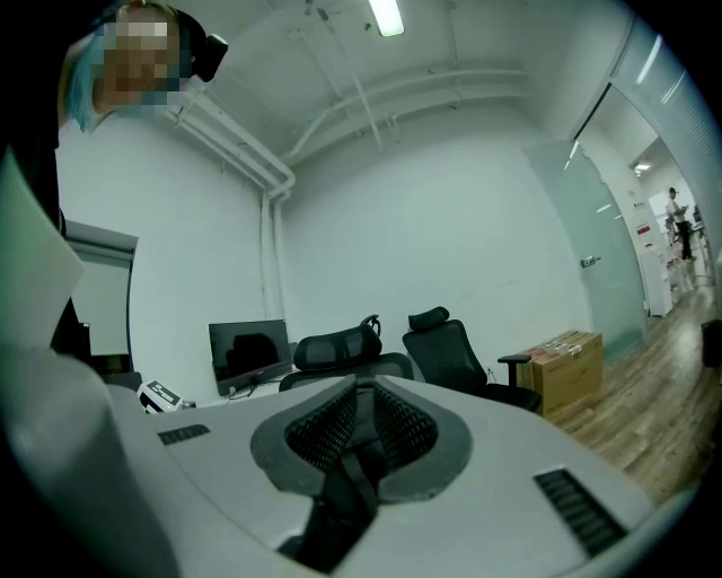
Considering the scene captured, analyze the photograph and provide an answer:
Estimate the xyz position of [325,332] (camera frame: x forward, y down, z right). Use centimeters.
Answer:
(169.9, 41.8, -40.0)

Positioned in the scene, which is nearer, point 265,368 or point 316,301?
point 265,368

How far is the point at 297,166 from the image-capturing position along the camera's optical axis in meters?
2.185

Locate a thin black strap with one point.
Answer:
(352,475)

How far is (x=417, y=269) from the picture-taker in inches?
60.68

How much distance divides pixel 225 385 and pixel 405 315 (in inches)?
58.50

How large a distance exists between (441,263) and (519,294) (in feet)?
2.577

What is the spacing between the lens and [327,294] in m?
1.743

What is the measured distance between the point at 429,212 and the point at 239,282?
1908 millimetres

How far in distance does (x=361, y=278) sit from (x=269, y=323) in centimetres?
92.9

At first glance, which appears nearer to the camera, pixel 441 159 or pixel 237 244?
pixel 237 244

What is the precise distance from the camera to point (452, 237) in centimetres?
147.0

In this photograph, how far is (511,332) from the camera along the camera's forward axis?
1.223 meters

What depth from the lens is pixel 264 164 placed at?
1.545 meters

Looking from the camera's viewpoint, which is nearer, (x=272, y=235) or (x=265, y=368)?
(x=265, y=368)

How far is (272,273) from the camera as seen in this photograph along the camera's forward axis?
167.9 cm

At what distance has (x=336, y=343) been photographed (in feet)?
2.350

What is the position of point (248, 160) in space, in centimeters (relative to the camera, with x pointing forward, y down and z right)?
(129.4, -134.6, -118.8)
